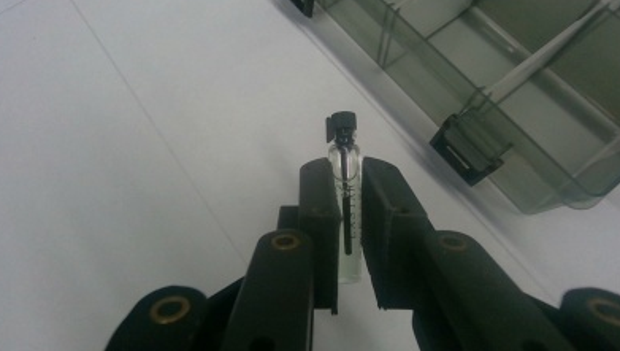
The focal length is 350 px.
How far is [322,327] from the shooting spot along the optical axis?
0.14 metres

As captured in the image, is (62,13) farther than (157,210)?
Yes

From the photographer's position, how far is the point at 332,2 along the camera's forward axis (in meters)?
0.17

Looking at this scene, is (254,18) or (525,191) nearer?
(525,191)

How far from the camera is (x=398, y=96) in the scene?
16.9 cm

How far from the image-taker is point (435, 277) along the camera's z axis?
0.06 meters

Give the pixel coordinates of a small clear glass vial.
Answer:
[344, 191]

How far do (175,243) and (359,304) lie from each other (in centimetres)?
8.5

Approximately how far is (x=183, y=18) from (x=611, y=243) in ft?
0.77

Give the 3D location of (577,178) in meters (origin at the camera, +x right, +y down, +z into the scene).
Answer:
(0.116, 0.001, 0.147)

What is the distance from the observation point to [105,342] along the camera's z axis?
145 millimetres

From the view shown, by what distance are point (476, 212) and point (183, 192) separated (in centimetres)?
13.3

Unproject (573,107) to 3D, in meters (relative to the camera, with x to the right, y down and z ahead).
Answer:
(0.124, -0.032, 0.160)

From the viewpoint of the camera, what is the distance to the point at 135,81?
18.1cm

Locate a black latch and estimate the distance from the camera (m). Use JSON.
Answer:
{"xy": [465, 146], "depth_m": 0.133}

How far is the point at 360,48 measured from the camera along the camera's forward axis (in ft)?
0.58

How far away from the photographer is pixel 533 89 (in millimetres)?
164

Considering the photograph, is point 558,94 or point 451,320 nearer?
point 451,320

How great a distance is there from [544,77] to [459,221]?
0.09m
